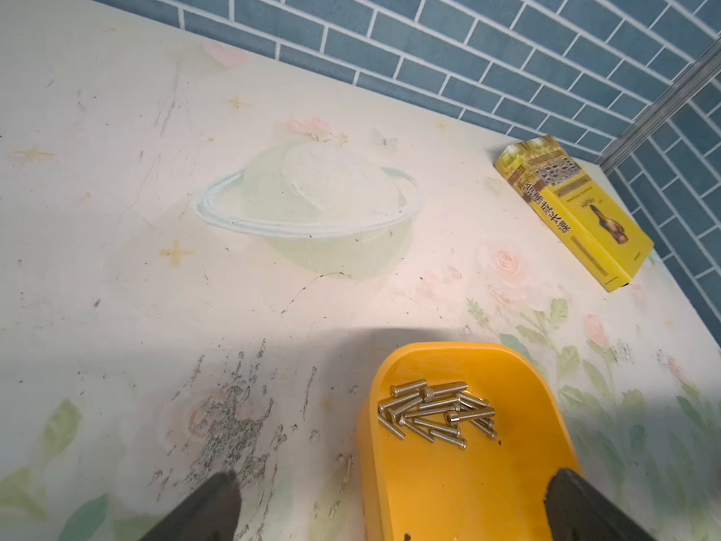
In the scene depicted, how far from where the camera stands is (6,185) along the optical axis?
280 millimetres

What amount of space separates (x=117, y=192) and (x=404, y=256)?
0.269 m

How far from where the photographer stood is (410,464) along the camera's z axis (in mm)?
249

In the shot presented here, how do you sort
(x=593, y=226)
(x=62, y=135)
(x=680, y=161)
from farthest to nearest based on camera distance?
(x=680, y=161), (x=593, y=226), (x=62, y=135)

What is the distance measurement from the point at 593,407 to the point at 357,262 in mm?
312

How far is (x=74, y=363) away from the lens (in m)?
0.229

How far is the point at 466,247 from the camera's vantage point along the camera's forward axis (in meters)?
0.413

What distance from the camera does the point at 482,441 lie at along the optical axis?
27.8 centimetres

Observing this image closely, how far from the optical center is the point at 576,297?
1.433 ft

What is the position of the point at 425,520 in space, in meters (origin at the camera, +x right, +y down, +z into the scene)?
(0.050, 0.177, 0.231)

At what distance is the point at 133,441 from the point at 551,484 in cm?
24.0

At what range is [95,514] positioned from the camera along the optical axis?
0.192 metres

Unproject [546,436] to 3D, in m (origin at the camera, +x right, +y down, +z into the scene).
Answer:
(0.152, 0.127, 0.245)

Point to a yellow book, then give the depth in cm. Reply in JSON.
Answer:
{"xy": [577, 210], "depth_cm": 48.8}

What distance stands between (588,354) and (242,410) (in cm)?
40.5

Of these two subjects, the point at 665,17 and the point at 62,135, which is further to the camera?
the point at 665,17

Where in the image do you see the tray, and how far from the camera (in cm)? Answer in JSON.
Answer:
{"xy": [465, 493], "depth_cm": 24.9}

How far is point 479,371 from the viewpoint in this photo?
0.936 feet

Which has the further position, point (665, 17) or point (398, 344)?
point (665, 17)
